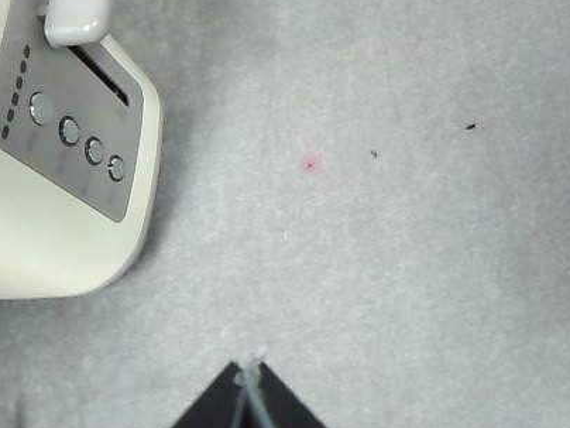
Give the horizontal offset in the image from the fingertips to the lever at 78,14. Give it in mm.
left: 74

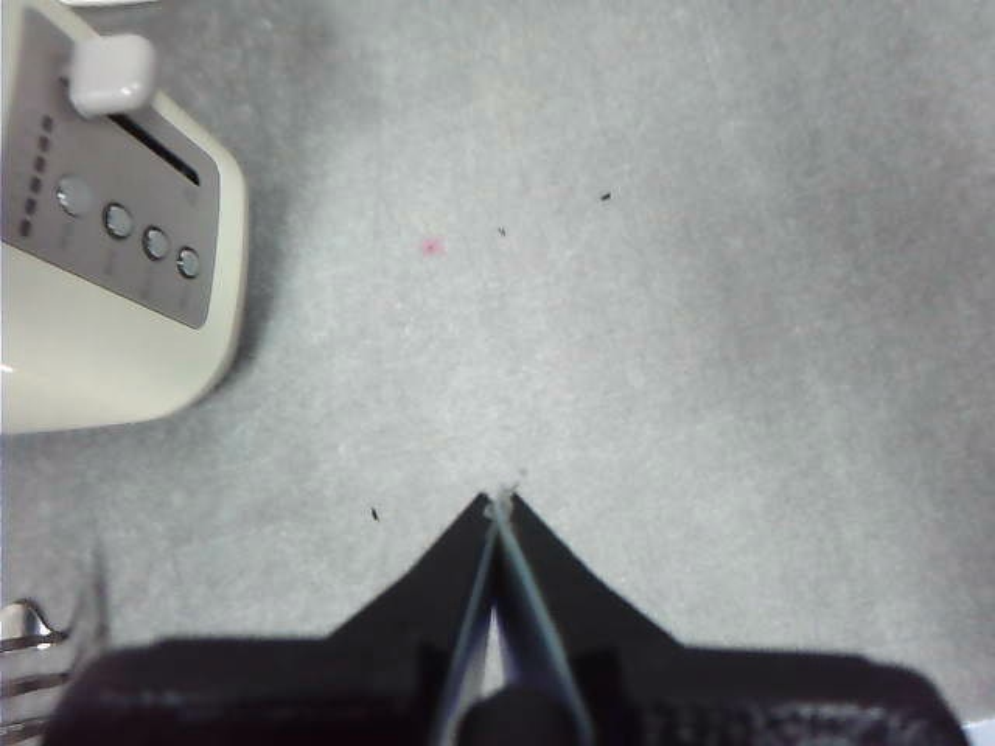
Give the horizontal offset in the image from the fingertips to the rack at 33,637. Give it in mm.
left: 225

